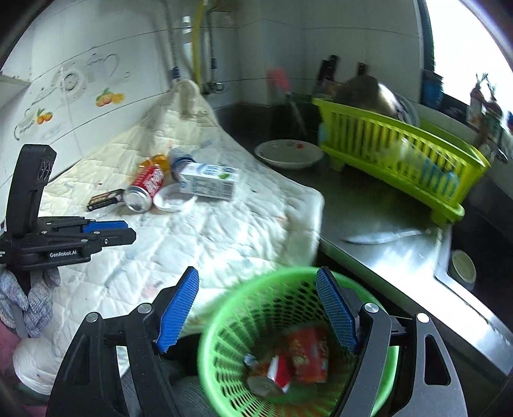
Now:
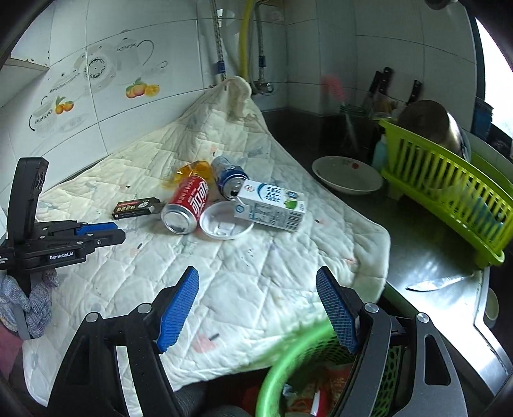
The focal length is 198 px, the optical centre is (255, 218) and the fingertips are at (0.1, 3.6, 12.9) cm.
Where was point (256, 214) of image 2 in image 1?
[197, 187]
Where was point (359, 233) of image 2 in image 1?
[291, 196]
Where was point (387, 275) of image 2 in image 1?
[321, 230]
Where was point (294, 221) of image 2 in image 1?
[227, 189]
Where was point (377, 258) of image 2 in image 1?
[306, 214]
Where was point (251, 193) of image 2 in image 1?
[192, 171]
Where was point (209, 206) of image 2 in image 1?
[163, 188]
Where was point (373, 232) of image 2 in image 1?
[303, 193]
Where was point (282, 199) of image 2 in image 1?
[218, 173]
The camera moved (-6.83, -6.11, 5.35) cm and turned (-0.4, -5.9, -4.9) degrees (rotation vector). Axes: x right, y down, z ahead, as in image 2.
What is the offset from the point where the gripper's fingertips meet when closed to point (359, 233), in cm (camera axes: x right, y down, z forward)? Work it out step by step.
Same point in image 1: (291, 196)
Lens distortion: too large to triangulate
Depth ≈ 30.0 cm
Right of the camera ≈ 17.6 cm
Down from the camera ≈ 2.6 cm
Offset = (right, down, depth) − fingertips = (17.6, 2.6, 30.0) − (0.1, 3.6, 12.9) = (17.5, -1.0, 17.1) cm
Would closing now pinch that exact spot? no
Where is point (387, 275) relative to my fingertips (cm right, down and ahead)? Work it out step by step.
Same point in image 1: (321, 230)
Lens distortion: too large to triangulate
Depth ≈ 25.0 cm
Right of the camera ≈ 20.7 cm
Down from the camera ≈ 9.0 cm
Offset = (right, down, depth) − fingertips = (20.7, 9.0, 25.0) − (0.1, 3.6, 12.9) = (20.6, 5.4, 12.1) cm
Would closing now pinch that exact spot? no
